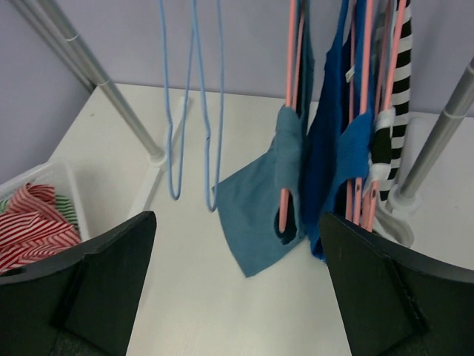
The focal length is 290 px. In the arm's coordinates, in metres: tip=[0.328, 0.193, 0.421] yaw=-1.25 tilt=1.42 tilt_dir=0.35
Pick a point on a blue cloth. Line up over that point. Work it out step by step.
Blue cloth: pixel (341, 156)
Where the gripper would land: (290, 315)
Offset right in the picture ≈ 0.074 m
Offset up in the picture ≈ 0.086 m
Picture right, in the arm's axes = (cos(yaw), sin(yaw)) = (cos(-1.25), sin(-1.25)) = (0.315, -0.949)
Picture up, in the arm's axes = (-sin(yaw), cos(yaw)) = (0.949, 0.315)
Move = offset right · picture right + offset up · picture up = 0.074 · (0.315, -0.949) + 0.086 · (0.949, 0.315) = (0.105, -0.043) m
Goal = tip + move = (0.328, 0.193) + (0.105, -0.043) = (0.433, 0.150) m
Length of the move = √(0.105² + (-0.043)²) = 0.113 m
Already lined up (within 0.02 m)? 0.113 ≥ 0.02, so no
